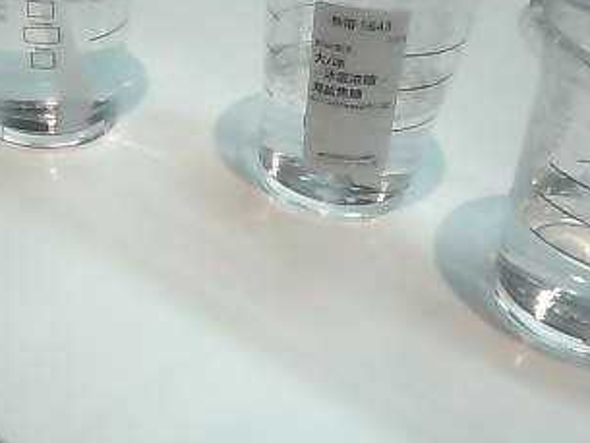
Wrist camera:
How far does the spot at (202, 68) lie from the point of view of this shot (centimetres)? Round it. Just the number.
44

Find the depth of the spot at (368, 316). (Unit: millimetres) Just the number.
314

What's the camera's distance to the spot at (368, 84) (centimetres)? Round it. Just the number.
32

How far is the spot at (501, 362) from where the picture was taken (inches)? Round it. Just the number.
12

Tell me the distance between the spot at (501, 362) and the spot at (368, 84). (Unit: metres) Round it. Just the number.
0.11

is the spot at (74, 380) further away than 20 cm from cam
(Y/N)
Y

